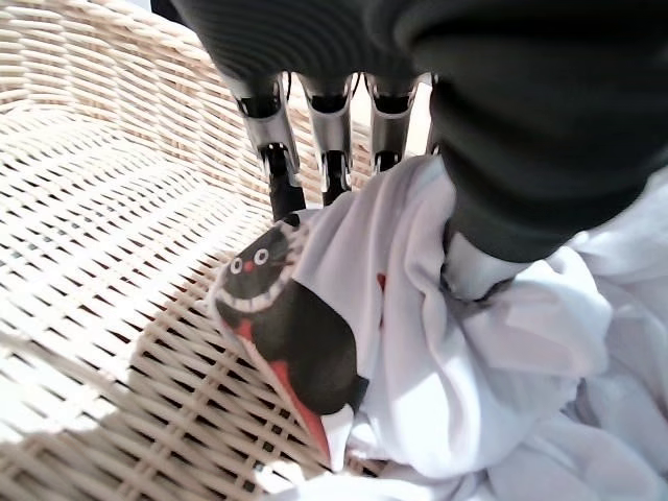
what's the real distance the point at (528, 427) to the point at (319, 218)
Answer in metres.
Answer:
about 0.078 metres
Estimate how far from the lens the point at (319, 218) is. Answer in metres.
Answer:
about 0.096 metres
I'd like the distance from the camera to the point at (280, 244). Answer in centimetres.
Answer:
about 10.1 centimetres
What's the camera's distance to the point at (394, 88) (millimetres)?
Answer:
about 114 millimetres
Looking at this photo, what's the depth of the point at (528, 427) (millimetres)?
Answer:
about 84 millimetres
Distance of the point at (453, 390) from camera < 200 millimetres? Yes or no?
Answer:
yes
